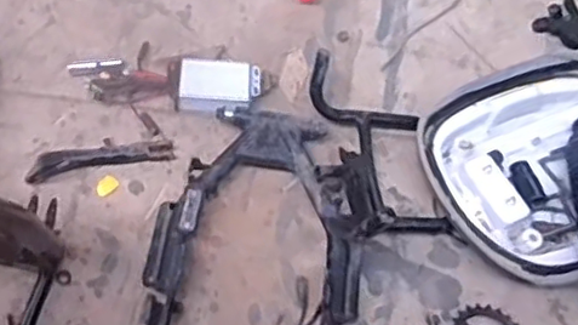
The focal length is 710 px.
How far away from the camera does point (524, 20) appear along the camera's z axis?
1.160 metres

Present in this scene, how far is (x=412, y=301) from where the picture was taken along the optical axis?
919 millimetres

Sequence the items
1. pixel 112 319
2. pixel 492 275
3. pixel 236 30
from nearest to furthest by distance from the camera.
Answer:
pixel 112 319
pixel 492 275
pixel 236 30

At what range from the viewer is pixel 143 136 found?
3.215 ft

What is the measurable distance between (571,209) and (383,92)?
0.932 feet

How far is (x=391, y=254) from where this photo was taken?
94.8 centimetres

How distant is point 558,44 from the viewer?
3.753 ft

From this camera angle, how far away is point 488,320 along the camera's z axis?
907 mm

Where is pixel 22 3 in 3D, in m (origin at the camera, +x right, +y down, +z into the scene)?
(-0.417, -0.250, 1.061)

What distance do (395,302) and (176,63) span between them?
0.437 meters

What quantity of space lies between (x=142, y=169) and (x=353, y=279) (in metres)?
0.311

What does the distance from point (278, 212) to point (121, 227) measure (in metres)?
0.206

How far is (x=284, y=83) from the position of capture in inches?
41.34

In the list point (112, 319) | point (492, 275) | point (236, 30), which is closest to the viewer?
point (112, 319)

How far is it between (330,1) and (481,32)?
23.3cm

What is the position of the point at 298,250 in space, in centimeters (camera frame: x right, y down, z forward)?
(0.9, 11.1, 93.5)

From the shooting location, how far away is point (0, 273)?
87.1 cm

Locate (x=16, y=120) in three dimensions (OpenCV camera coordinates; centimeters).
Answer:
(-38.5, -5.8, 96.3)

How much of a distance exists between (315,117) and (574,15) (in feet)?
1.451

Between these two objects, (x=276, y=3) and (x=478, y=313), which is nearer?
(x=478, y=313)

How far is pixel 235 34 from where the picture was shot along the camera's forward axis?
1086 millimetres

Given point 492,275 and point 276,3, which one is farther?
point 276,3

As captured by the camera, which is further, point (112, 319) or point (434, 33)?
point (434, 33)
